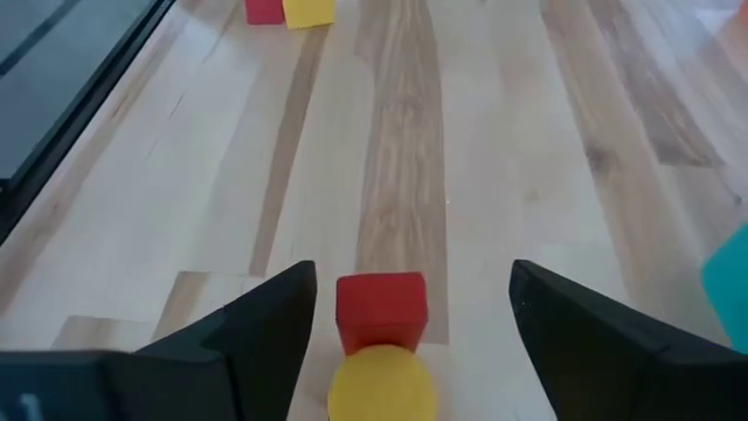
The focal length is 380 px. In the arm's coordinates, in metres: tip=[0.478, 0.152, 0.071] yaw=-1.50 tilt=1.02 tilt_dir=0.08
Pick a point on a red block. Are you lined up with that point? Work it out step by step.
Red block: pixel (380, 302)
Spot straight below the gripper: (417, 276)
Offset right in the image ≈ -0.011 m
Offset up in the image ≈ -0.009 m
Image right, in the arm's axes = (cos(yaw), sin(yaw)) = (cos(-1.50), sin(-1.50)) = (0.071, -0.997)
Image up, in the arm's axes = (-sin(yaw), cos(yaw)) = (0.997, 0.071)
Move = offset right × image right + offset up × image up = -0.011 × (0.071, -0.997) + (-0.009) × (0.997, 0.071) = (-0.010, 0.010) m
Target = tip + move = (0.478, 0.152) + (-0.010, 0.010) = (0.468, 0.162) m
Length of the move = √((-0.010)² + 0.010²) = 0.014 m
Lined up (within 0.02 m)? 0.014 < 0.02, so yes
